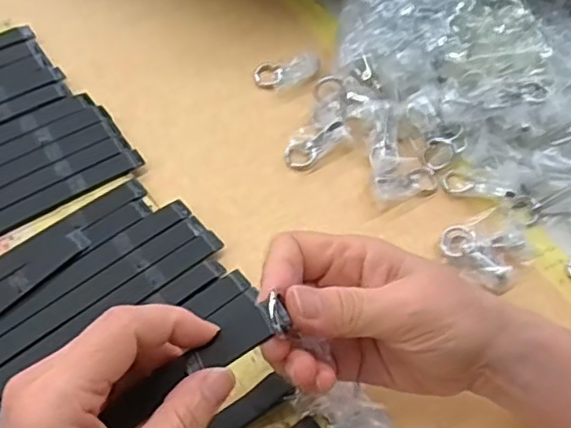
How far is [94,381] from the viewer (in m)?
0.221

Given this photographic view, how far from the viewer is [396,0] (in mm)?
473

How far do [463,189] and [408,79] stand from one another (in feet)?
0.304

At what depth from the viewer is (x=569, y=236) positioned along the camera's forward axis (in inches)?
16.82

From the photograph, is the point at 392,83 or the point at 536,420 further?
the point at 392,83

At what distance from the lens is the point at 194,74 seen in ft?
1.565

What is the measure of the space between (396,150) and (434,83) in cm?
6.6

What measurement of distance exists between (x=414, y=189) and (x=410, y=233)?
0.109 ft

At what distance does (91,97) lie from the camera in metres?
0.449

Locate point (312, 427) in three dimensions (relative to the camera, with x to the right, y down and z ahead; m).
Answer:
(0.015, 0.116, 0.319)

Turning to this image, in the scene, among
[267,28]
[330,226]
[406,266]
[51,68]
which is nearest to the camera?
[406,266]

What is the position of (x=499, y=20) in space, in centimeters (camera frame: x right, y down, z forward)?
(15.5, -13.9, 48.0)

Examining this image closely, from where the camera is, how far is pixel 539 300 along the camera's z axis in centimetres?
39.8

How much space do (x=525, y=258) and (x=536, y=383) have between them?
0.398 feet

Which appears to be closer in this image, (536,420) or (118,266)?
(536,420)

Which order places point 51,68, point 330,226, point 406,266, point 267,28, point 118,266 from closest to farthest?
point 406,266 < point 118,266 < point 330,226 < point 51,68 < point 267,28

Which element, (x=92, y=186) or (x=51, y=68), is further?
(x=51, y=68)

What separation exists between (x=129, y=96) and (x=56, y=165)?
0.081 m

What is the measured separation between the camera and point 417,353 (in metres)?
0.279

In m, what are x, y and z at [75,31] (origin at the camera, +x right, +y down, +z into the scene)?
(-0.164, -0.140, 0.487)

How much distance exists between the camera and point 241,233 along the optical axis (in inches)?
15.78

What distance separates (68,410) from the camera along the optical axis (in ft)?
0.696

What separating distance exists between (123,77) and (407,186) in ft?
0.730
